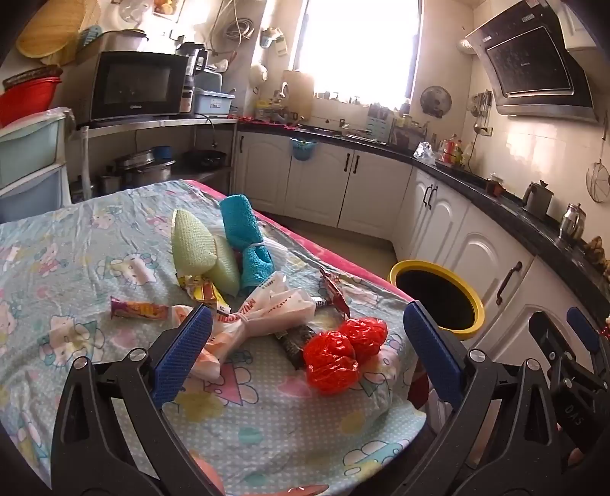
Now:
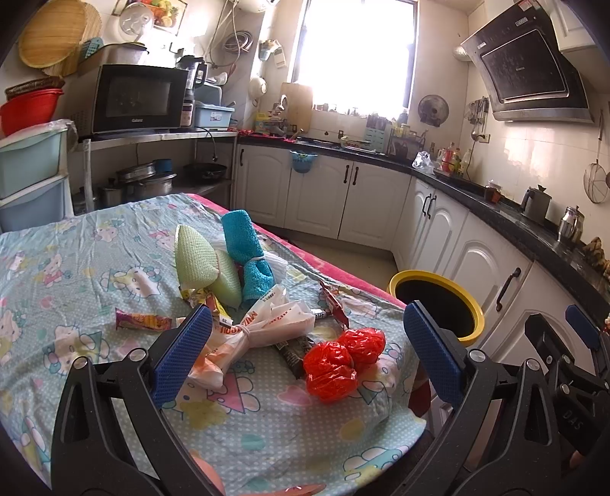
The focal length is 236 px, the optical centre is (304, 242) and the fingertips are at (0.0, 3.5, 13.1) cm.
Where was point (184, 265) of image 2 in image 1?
[181, 251]
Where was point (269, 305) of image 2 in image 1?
[268, 292]
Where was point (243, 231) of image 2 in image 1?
[242, 217]
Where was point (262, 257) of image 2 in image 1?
[261, 243]
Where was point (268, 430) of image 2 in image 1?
[267, 424]
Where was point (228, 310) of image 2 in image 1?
[225, 297]
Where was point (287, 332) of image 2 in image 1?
[286, 321]
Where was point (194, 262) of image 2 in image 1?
[191, 248]
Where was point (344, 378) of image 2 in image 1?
[345, 370]
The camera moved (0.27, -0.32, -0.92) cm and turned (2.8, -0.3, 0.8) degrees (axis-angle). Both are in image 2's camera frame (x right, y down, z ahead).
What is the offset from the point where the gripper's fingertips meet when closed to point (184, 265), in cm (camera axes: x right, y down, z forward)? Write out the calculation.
In image 1: (181, 251)
Lens distortion: too large to triangulate
Estimated depth: about 22.8 cm
Right of the camera: about -12.9 cm
Down from the camera: about 2.4 cm
Offset = (right, down, depth) - fingertips = (-12.9, 2.4, 22.8) - (0.0, 3.5, 13.1) = (-12.9, -1.1, 9.7) cm
Is that point where the fingertips would close? no
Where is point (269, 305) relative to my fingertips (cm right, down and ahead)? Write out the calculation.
In image 1: (268, 292)
Lens distortion: small
Without the rotation = (268, 292) rotated by (-2.8, 0.3, -0.8) degrees = (270, 305)
Shift in x = 270 - 269 = 1 px, too small to triangulate
Estimated depth: about 27.4 cm
Right of the camera: about -4.2 cm
Down from the camera: about 7.5 cm
Offset = (right, down, depth) - fingertips = (-4.2, 7.5, 27.4) - (0.0, 3.5, 13.1) = (-4.2, 4.0, 14.3) cm
Is that point where the fingertips would close? no
